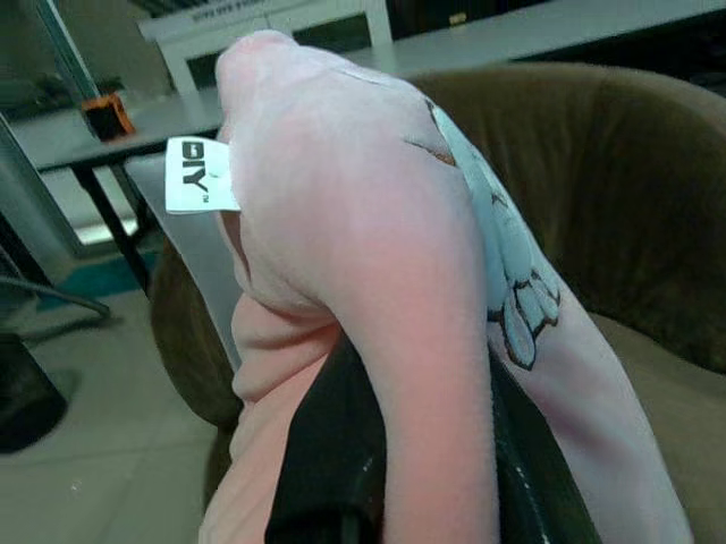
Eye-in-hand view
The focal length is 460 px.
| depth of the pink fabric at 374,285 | 2.6 inches |
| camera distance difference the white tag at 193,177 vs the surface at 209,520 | 1.0 inches |
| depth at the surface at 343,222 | 2.9 inches |
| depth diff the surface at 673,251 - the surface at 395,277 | 20.6 inches |
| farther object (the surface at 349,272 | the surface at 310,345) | the surface at 310,345 |
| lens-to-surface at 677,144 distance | 22.8 inches |
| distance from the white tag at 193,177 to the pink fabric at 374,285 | 2.7 inches |
